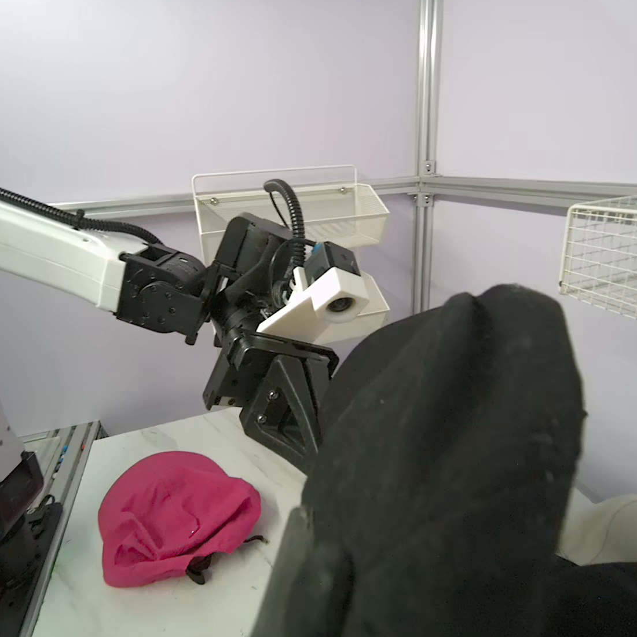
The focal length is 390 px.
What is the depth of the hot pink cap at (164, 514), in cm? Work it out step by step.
True size ≈ 21.5 cm
Edge pixels: (100, 531), (257, 492)
Size in pixels = sqrt((257 - 100)^2 + (531 - 492)^2) = 162 px
Distance = focal length * true size / size in pixels = 390 * 21.5 / 162 = 51.8 cm
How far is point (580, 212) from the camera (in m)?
0.349
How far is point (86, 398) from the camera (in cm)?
78.8
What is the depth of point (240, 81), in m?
0.693
